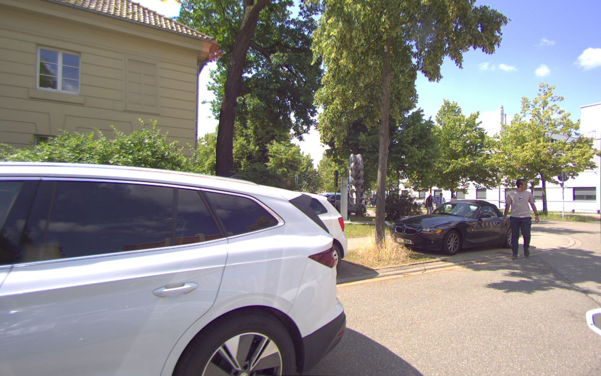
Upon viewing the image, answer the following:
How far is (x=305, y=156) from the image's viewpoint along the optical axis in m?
50.7

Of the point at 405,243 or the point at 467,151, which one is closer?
the point at 405,243

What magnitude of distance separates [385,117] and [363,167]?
928cm

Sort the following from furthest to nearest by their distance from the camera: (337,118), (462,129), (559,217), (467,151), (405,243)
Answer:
(462,129) > (467,151) > (559,217) > (405,243) > (337,118)

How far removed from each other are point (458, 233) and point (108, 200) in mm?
7911

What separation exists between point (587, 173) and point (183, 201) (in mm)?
45761

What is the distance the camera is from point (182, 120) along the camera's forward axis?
13.4 metres

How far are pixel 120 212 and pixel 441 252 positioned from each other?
7381 mm

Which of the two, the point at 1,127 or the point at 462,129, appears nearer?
the point at 1,127

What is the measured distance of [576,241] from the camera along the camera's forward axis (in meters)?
9.51

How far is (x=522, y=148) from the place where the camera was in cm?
2069

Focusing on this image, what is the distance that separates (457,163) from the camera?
84.3ft

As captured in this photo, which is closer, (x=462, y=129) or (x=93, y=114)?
(x=93, y=114)

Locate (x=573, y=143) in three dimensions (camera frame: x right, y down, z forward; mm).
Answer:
(19203, -3179, 21859)

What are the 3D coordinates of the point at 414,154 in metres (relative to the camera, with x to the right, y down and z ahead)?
(5.41, -1.68, 14.94)

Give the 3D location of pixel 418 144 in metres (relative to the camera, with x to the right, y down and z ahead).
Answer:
(6.50, -2.47, 17.37)

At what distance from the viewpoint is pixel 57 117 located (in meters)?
11.3

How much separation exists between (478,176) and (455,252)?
71.7 feet

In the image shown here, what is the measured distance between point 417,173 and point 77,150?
14610mm

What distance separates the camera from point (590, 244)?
8.88m

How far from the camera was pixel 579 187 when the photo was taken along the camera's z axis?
3490 cm

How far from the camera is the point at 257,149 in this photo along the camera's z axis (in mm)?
33882

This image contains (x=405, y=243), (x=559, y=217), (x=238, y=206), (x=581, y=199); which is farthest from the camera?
(x=581, y=199)
